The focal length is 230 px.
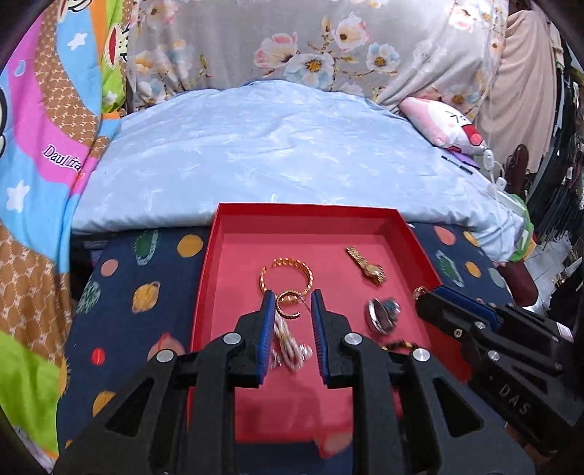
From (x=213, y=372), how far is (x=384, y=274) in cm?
25.3

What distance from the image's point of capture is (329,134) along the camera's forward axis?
1.758ft

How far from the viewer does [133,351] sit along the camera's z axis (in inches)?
6.35

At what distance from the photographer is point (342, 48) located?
0.691 meters

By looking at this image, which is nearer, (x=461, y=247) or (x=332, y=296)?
(x=332, y=296)

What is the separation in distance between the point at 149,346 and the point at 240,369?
0.563 feet

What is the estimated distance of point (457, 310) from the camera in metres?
0.104

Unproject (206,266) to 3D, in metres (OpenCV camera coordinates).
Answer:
(-0.080, 0.027, 0.197)

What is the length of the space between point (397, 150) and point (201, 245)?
557 millimetres

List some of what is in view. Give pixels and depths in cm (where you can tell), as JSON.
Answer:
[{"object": "red tray", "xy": [303, 214], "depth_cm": 28.0}, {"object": "small ribbed gold hoop earring", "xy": [288, 305]}, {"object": "planet-print cloth", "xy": [120, 311], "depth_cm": 18.9}]

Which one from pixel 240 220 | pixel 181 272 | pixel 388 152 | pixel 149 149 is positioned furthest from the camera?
pixel 388 152

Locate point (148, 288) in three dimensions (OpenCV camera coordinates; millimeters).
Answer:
(-166, 59, 217)

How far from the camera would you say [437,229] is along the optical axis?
34.2 cm

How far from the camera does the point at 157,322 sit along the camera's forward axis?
0.626ft

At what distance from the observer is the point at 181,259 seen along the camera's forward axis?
25.3 centimetres

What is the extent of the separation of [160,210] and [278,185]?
174mm

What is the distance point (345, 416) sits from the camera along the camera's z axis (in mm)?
146

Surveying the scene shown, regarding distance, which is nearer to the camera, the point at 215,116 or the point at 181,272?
the point at 181,272
